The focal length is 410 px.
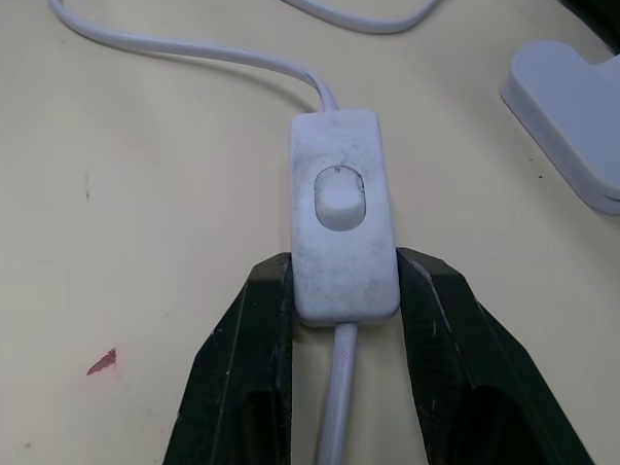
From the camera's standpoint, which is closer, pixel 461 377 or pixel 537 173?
pixel 461 377

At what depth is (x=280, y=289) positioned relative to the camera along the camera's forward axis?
0.076 meters

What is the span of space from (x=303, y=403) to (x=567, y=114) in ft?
0.400

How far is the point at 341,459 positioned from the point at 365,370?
0.020 metres

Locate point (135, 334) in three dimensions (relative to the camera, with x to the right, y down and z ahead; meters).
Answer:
(-0.043, 0.025, 0.100)

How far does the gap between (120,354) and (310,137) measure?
0.070m

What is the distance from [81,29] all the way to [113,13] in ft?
0.046

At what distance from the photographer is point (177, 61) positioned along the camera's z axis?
14.0cm

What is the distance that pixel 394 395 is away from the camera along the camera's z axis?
95 millimetres

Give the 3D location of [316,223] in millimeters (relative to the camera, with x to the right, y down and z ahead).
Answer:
(1, -2, 92)

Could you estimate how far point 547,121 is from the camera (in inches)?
5.22

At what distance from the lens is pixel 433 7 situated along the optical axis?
0.566 feet

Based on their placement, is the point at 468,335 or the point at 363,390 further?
the point at 363,390

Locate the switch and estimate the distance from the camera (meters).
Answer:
(339, 228), 0.092 meters

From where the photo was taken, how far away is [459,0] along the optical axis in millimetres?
179

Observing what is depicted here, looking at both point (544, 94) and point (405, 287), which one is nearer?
point (405, 287)

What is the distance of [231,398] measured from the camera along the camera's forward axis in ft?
0.200

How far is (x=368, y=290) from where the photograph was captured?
3.43 inches
